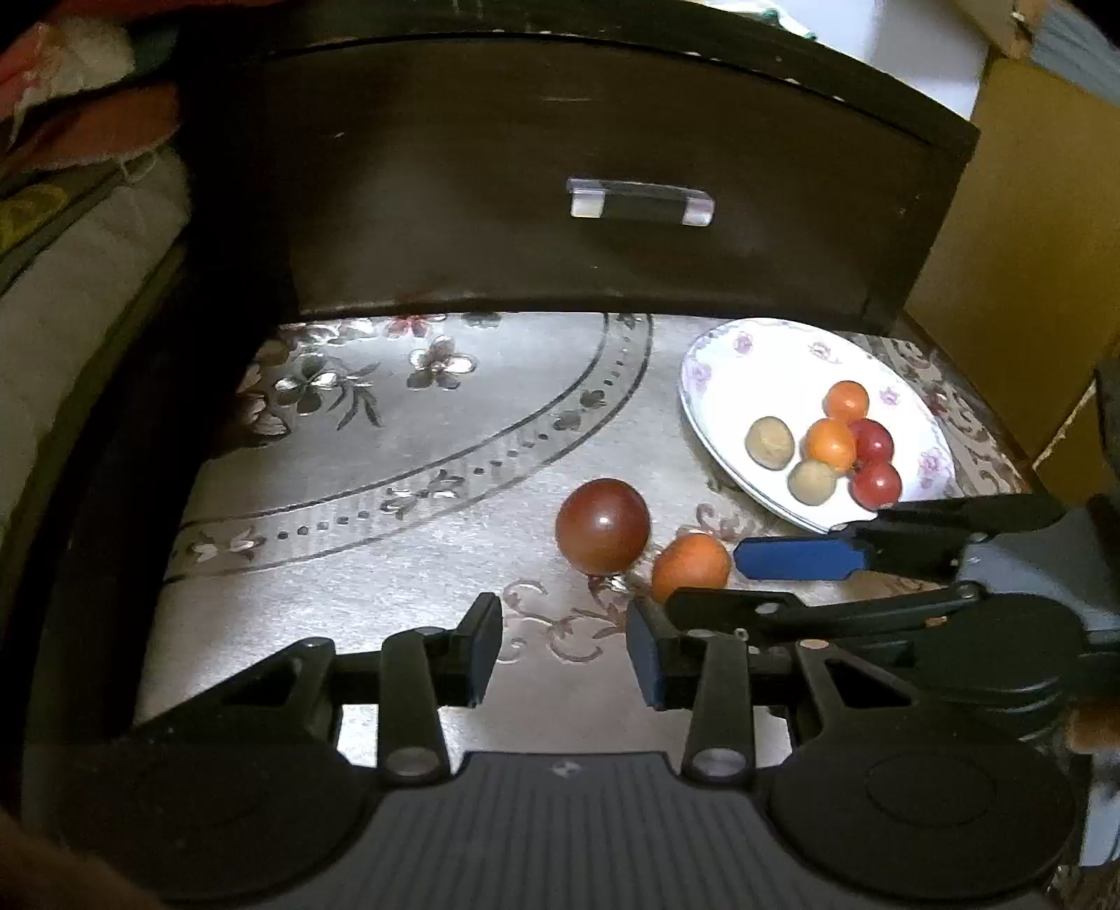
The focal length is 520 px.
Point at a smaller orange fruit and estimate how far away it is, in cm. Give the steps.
Position in the image: (689, 566)
Opposite edges: (651, 573), (729, 555)
Span in the image = √((729 - 651)² + (573 - 555)²) = 80 px
True span ≈ 3.4 cm
Distance from the camera = focal length · true span / span in the image = 520 · 3.4 / 80 = 22.1 cm
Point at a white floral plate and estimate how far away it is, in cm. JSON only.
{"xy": [707, 378], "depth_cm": 29.7}
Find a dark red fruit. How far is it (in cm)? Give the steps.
Position in the image: (603, 524)
Opposite edges: (569, 562), (639, 492)
Span in the image = √((639 - 569)² + (562 - 492)²) = 99 px
True span ≈ 4.1 cm
Distance from the camera = focal length · true span / span in the image = 520 · 4.1 / 99 = 21.5 cm
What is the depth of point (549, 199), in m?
0.282
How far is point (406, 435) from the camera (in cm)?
26.8
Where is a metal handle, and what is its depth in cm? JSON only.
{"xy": [640, 202], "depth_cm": 27.4}
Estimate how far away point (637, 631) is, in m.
0.127
